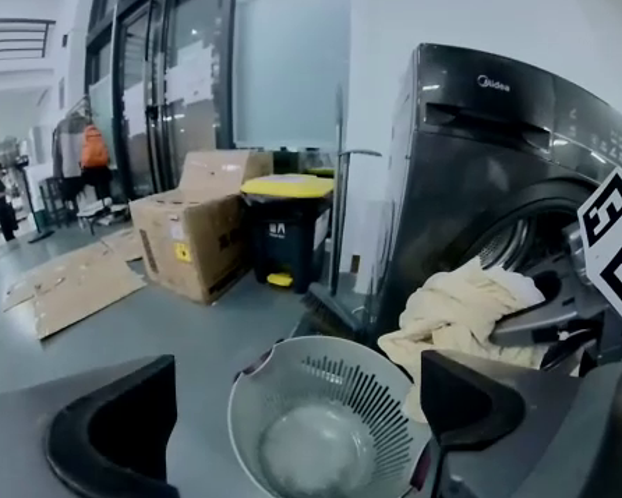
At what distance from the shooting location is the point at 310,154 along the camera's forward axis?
5.220 feet

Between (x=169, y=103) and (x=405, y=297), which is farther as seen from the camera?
(x=169, y=103)

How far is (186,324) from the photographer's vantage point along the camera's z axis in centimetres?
79.9

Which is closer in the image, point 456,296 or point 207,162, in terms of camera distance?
point 456,296

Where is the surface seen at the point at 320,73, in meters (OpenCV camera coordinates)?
(0.073, -1.143, 1.151)

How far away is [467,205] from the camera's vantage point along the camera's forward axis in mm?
262

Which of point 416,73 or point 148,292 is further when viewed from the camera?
point 148,292

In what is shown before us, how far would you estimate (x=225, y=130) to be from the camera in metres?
1.408

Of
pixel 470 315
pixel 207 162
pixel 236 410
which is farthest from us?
pixel 207 162

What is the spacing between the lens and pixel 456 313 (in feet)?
0.625

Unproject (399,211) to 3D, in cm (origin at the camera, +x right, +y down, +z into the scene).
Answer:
(14.0, -6.0, 32.1)

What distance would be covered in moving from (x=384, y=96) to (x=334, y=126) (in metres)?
0.477

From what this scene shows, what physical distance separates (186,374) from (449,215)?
0.846 meters

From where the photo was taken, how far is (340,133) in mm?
541

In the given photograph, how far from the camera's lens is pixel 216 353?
2.272 feet

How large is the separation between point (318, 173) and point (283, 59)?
36.49 inches

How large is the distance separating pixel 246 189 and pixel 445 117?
815 mm

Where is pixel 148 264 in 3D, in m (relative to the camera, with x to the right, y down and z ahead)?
(-0.886, 0.081, 0.972)

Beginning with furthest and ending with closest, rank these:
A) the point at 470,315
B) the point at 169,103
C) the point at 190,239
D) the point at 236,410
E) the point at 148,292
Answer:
the point at 169,103
the point at 148,292
the point at 190,239
the point at 236,410
the point at 470,315

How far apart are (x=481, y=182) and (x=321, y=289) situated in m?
0.605

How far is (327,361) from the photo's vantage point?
1.543ft

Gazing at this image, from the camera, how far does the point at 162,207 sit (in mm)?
777

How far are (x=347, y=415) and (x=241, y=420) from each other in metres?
0.325
